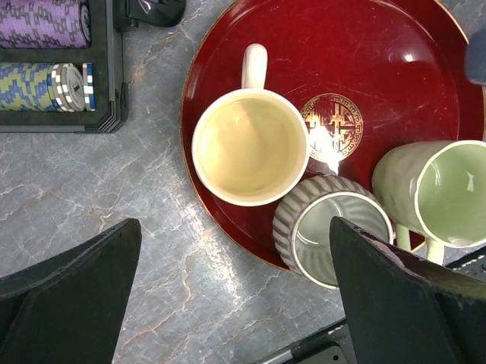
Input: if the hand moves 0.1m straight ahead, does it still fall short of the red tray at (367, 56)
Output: Yes.
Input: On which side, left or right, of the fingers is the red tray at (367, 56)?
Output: It's right for the red tray at (367, 56).
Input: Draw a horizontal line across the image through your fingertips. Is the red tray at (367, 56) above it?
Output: Yes.
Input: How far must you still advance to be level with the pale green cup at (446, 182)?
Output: The pale green cup at (446, 182): 12.4cm.
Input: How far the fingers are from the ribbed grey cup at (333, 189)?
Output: It's 14.6cm.
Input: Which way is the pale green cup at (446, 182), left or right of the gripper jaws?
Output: Confirmed: right.
